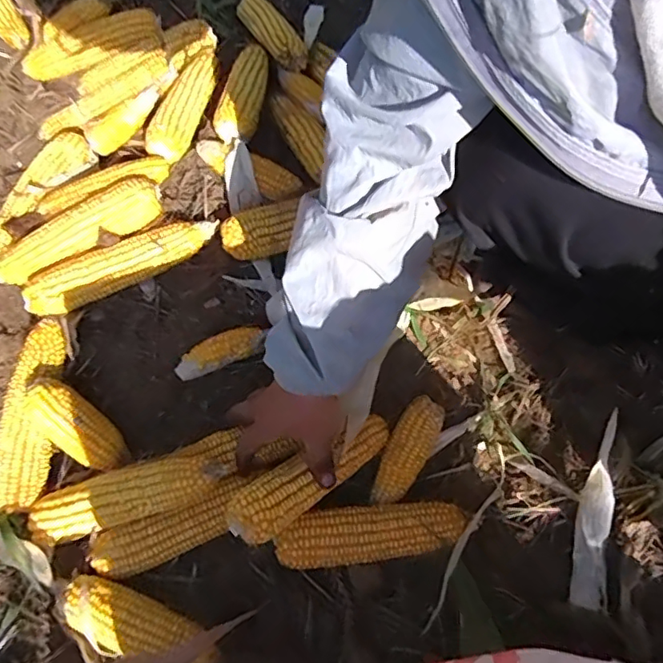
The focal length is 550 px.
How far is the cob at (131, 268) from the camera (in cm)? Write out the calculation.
Edge pixels: (23, 304), (218, 221)
True size ≈ 24.0 cm
Size in the image = √((218 - 23)² + (304 - 221)²) = 212 px
Depth = focal length · true size / size in the image = 550 · 24.0 / 212 = 62.3 cm
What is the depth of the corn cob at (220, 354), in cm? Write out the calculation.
Edge pixels: (174, 370), (266, 333)
True size ≈ 10.9 cm
Size in the image = √((266 - 174)² + (370 - 333)²) = 99 px
Depth = focal length · true size / size in the image = 550 · 10.9 / 99 = 60.6 cm
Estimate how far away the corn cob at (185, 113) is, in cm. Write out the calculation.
Edge pixels: (211, 50), (159, 155)
True size ≈ 15.3 cm
Size in the image = √((211 - 159)² + (155 - 50)²) = 117 px
Depth = focal length · true size / size in the image = 550 · 15.3 / 117 = 71.9 cm
